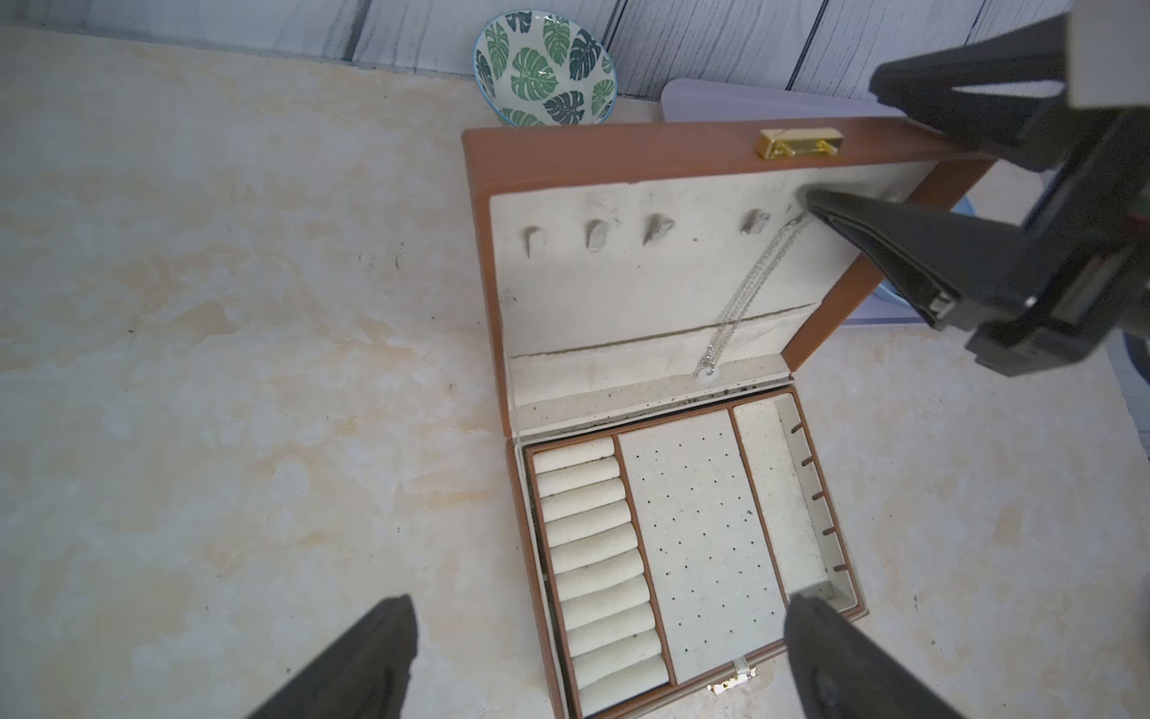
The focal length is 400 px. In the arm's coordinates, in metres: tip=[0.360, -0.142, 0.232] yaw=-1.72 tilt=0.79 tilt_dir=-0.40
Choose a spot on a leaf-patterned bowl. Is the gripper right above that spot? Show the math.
Leaf-patterned bowl: pixel (545, 68)
Spot straight below the gripper: (526, 547)
Error right in the image: about 0.005 m
Error up in the image: about 0.394 m
Image right, in the arm's axes = (cos(yaw), sin(yaw)) = (cos(-1.72), sin(-1.72)) = (-0.149, -0.989)
Image up, in the arm's axes = (-sin(yaw), cos(yaw)) = (0.989, -0.149)
Move = error right * image right + error up * image up = 0.005 * (-0.149, -0.989) + 0.394 * (0.989, -0.149) = (0.389, -0.064) m
New position = tip + move = (0.360, -0.142) + (0.389, -0.064) = (0.749, -0.206) m
Length of the move = sqrt(0.389^2 + (-0.064)^2) = 0.394 m
Lined up (within 0.02 m)? 0.394 >= 0.02, so no
